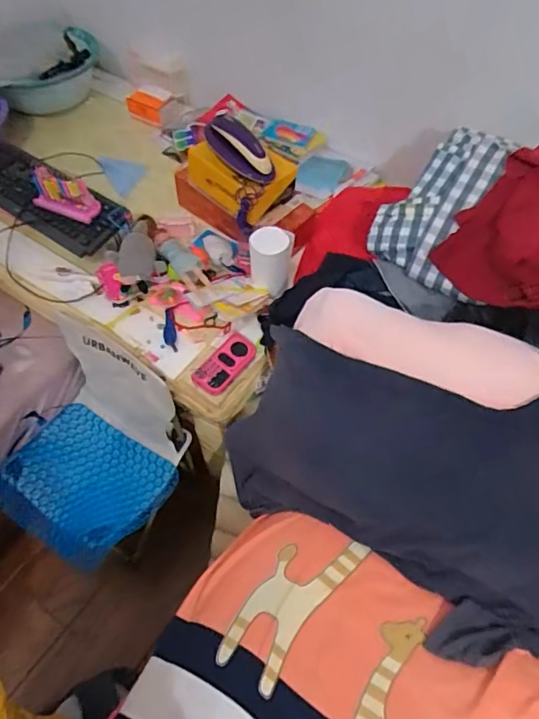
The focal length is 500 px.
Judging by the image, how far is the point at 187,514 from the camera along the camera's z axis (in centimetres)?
133.5

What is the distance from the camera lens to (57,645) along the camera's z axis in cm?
121.1

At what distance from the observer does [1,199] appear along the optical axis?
1.239 meters

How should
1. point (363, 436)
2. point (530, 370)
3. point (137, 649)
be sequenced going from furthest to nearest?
point (137, 649) > point (363, 436) > point (530, 370)

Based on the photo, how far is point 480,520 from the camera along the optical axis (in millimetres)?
783

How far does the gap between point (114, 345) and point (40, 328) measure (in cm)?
30.7

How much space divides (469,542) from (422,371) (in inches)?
11.02

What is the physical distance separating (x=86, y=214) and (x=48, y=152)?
17.17 inches

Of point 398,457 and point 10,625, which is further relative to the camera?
point 10,625

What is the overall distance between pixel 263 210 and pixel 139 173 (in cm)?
59.0

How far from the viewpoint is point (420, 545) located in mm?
819

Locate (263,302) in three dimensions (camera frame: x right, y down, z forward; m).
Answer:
(-0.012, -0.120, 1.069)

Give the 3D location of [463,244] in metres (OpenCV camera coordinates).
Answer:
(0.354, -0.209, 0.917)

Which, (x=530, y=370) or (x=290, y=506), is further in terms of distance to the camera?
(x=290, y=506)

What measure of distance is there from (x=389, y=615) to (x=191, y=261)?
0.792 metres

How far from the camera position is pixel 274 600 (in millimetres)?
800

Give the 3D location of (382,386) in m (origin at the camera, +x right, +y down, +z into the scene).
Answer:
(0.180, 0.044, 0.804)

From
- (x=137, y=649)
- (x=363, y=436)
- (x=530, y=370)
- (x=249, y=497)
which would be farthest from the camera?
(x=137, y=649)

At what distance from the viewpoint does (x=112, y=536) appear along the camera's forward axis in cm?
106.7

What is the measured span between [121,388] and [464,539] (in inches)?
30.68

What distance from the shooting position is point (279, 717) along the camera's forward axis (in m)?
0.718

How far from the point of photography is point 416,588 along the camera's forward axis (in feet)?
2.669
